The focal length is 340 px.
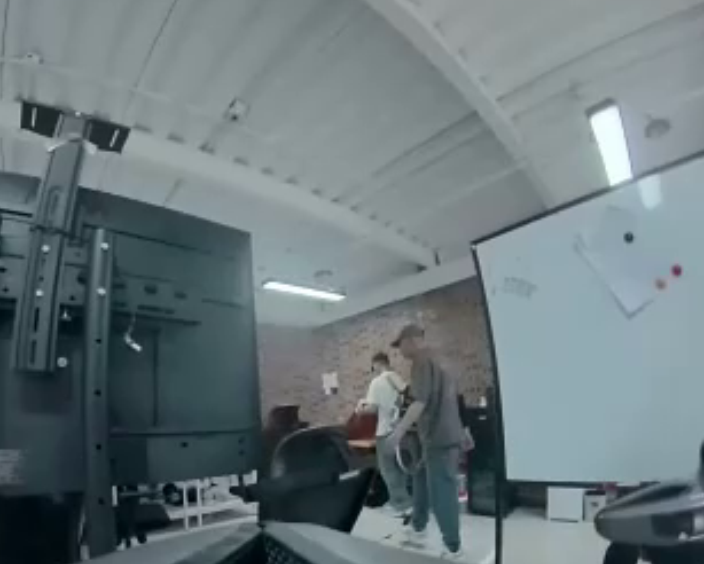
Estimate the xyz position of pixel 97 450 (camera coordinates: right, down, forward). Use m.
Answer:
(-0.387, 0.251, 0.394)

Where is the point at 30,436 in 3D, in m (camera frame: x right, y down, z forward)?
(-0.526, 0.238, 0.376)

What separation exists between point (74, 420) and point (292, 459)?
0.568 meters

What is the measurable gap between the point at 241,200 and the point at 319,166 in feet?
2.246

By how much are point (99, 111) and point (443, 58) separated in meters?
1.907

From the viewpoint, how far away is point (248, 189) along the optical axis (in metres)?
2.422

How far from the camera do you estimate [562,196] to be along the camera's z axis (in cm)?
281.7

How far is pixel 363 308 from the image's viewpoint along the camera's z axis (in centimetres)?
441.8

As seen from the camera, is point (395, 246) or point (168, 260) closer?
point (168, 260)

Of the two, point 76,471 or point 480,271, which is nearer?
point 76,471

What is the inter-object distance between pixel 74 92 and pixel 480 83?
2.249 m

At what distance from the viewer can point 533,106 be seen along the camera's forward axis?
2156 mm

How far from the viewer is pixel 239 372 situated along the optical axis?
2.583 ft

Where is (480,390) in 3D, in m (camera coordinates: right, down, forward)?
(1.336, 1.051, 3.424)

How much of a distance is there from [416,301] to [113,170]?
3.289 m

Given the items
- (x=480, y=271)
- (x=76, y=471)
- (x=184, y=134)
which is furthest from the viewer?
(x=184, y=134)

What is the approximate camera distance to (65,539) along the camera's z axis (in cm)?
57.3

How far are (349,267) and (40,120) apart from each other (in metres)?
3.598

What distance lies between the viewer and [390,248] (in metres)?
3.575

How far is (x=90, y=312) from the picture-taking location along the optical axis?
1.544 feet

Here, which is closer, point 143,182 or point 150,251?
point 150,251

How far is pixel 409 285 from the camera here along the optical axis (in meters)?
4.174

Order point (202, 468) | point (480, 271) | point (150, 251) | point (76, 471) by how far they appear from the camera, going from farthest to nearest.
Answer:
point (480, 271), point (150, 251), point (202, 468), point (76, 471)
